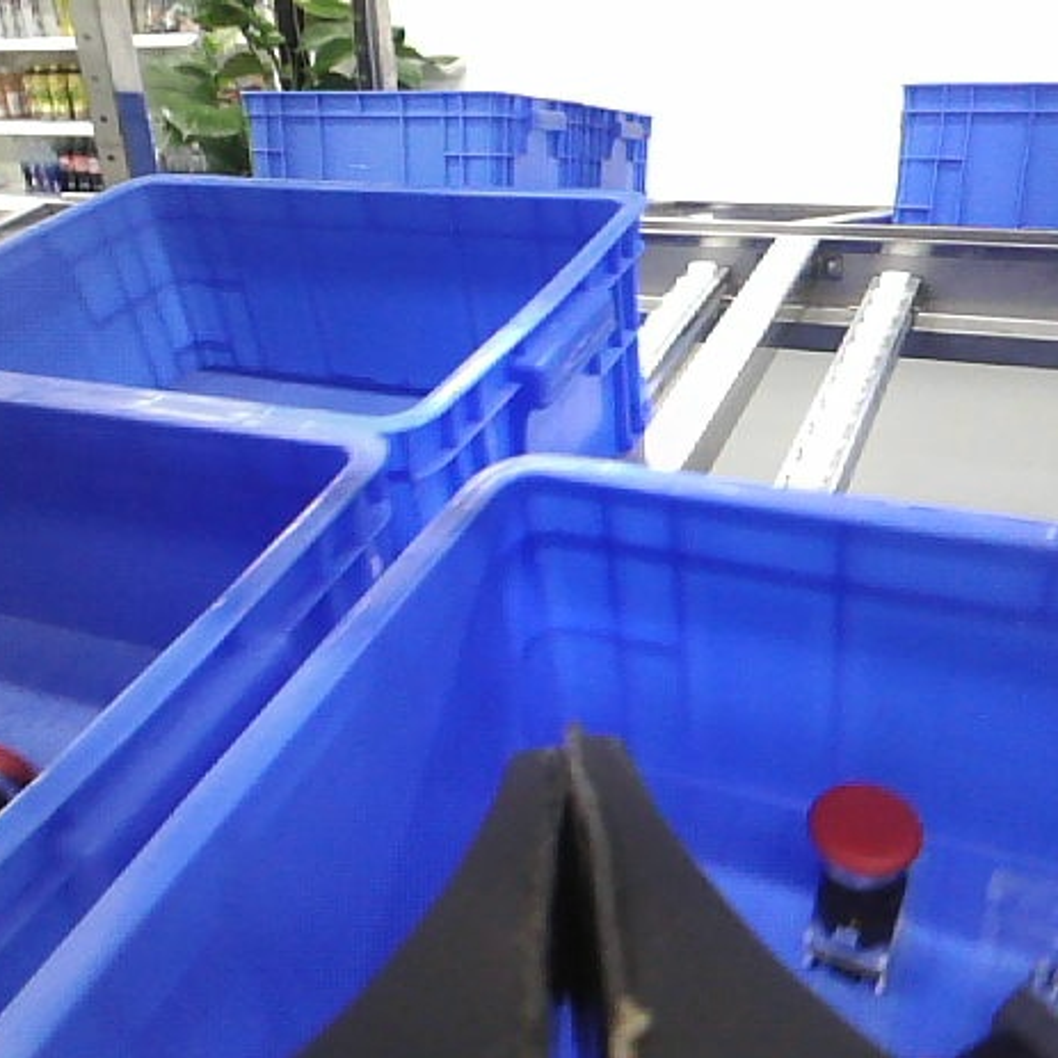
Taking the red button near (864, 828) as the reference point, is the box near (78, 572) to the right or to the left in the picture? left
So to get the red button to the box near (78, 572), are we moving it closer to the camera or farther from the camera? farther
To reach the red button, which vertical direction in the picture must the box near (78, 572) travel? down
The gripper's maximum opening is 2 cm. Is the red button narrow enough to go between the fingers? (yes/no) No
